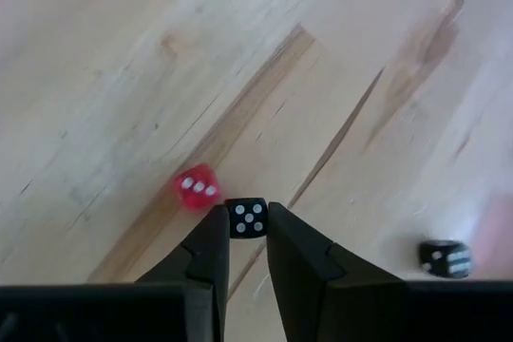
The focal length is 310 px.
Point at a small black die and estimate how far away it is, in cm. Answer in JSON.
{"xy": [247, 209], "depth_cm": 10.5}
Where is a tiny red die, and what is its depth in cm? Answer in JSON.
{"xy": [197, 184], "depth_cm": 10.5}
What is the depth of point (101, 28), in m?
0.114
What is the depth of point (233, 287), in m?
0.116
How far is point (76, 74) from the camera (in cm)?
11.1
